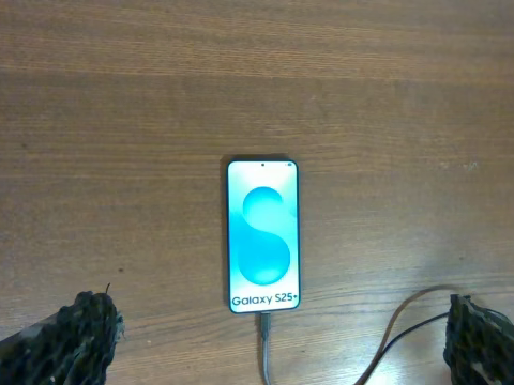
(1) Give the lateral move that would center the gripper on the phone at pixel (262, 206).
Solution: Left 27 mm
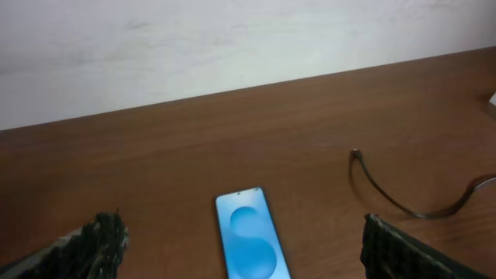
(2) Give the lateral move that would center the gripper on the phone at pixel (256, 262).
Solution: Right 10 mm
